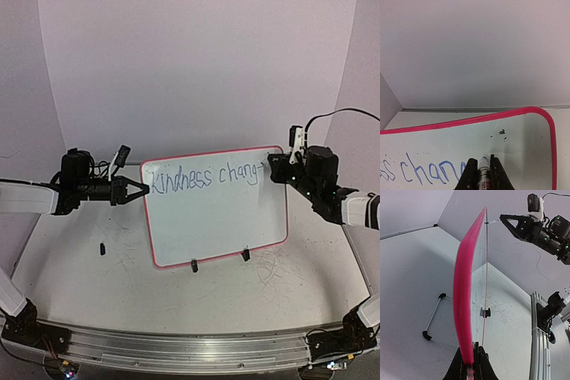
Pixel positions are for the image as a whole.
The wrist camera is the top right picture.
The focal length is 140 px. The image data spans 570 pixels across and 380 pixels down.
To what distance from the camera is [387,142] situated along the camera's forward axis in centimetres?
18.2

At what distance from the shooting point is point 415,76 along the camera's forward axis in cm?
62.6

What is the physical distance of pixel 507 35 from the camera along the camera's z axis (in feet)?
1.212

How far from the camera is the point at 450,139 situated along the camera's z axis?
15.6 centimetres

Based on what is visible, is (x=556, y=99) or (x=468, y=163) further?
(x=556, y=99)

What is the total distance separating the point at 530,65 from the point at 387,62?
700mm

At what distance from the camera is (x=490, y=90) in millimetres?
527

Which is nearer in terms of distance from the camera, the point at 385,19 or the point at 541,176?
the point at 541,176

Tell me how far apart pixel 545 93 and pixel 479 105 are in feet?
0.931

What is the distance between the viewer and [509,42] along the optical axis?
1.255 ft

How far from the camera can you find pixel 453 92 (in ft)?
1.967

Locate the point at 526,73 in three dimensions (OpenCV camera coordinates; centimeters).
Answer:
(17.2, -7.3, 43.0)

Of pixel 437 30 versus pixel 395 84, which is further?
pixel 395 84

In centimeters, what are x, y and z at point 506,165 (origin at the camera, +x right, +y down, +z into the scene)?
(3.6, 8.2, 14.1)

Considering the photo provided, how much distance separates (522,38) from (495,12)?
108mm

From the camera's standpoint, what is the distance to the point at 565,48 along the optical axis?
1.070ft

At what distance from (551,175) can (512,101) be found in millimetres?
406
